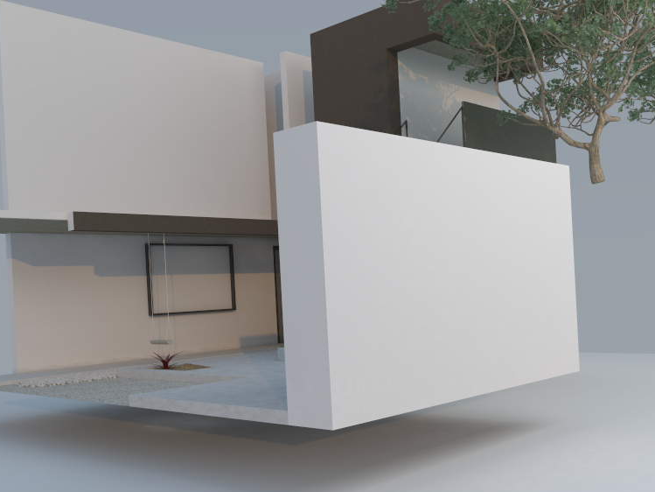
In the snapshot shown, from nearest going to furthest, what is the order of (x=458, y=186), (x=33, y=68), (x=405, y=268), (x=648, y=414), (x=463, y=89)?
(x=405, y=268) < (x=458, y=186) < (x=648, y=414) < (x=33, y=68) < (x=463, y=89)

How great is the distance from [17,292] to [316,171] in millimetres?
7678

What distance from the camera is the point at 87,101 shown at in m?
13.1

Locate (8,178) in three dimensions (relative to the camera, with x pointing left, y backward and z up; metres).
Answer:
(4.96, -11.94, 1.05)

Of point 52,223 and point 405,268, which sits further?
point 52,223

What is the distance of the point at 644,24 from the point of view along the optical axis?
10.6 meters

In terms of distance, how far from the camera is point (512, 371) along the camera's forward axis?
307 inches

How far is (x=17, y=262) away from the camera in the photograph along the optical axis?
1190 centimetres

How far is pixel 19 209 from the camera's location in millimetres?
12016

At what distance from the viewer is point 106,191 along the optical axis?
13185 mm

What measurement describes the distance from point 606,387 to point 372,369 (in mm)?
7108

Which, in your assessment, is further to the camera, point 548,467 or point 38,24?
point 38,24

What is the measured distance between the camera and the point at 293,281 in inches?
241

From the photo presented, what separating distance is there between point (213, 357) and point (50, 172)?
4.00 metres

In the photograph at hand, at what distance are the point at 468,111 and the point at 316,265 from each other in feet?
25.6

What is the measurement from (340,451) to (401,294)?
7.84 ft

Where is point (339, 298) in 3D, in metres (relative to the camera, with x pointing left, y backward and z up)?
(-0.09, -5.99, -0.41)

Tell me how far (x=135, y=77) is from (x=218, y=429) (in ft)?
22.9

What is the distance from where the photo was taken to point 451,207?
7221 mm

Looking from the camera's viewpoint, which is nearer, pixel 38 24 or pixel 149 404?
pixel 149 404

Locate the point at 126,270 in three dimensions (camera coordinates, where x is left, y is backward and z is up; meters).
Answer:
(3.50, -13.33, -0.43)

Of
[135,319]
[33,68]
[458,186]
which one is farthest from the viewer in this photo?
[135,319]

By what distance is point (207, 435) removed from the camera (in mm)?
9404
